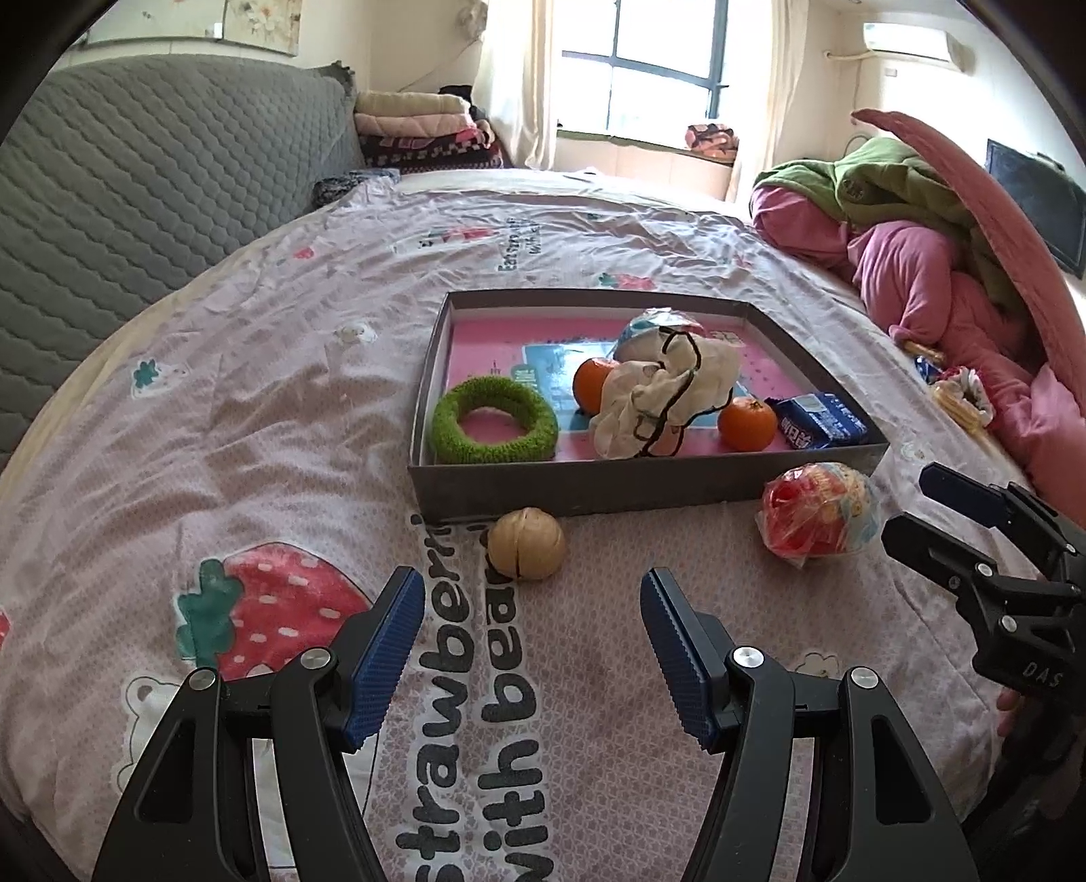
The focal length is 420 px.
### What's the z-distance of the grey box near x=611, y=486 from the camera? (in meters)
0.199

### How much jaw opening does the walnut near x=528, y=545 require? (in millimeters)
33

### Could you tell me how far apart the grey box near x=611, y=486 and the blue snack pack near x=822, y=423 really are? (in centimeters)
15.7

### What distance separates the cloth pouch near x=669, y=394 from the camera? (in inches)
6.4

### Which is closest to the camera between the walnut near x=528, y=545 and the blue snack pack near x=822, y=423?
walnut

